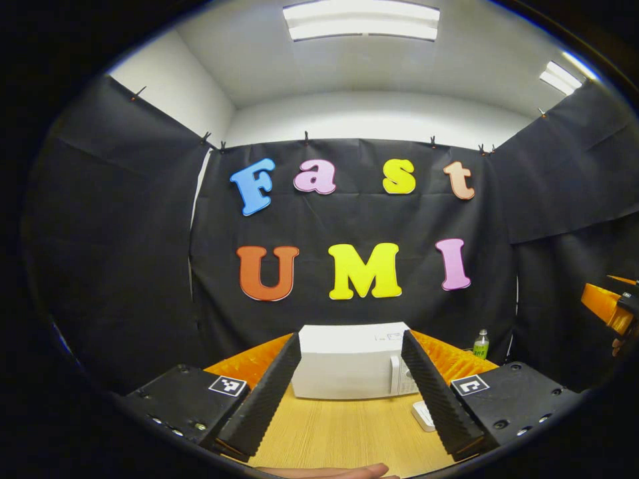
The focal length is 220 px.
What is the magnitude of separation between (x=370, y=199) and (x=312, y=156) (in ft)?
1.405

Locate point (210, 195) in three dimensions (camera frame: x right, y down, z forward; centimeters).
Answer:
(-60.0, -26.2, 102.5)

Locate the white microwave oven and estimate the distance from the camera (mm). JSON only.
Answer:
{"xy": [351, 362], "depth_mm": 469}

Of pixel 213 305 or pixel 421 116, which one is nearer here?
pixel 213 305

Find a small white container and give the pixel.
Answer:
(424, 416)

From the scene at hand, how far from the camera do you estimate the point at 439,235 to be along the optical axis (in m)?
0.929

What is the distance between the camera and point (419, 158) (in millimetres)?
1050

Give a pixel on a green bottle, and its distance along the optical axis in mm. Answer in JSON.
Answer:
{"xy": [480, 344], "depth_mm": 506}

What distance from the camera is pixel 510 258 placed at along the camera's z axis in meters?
0.804

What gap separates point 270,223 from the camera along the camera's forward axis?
101.9 cm

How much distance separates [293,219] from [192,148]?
75.2 centimetres

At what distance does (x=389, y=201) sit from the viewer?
1.002m

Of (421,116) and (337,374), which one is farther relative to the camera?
(421,116)

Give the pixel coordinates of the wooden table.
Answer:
(344,432)

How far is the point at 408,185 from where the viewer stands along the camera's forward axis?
39.77 inches

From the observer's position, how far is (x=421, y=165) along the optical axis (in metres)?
1.037

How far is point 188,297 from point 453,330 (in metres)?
1.285

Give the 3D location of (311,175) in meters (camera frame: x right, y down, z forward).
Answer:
(-0.051, -0.375, 1.068)

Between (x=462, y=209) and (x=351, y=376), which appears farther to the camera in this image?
(x=462, y=209)

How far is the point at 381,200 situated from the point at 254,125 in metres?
1.505

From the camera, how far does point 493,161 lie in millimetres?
975
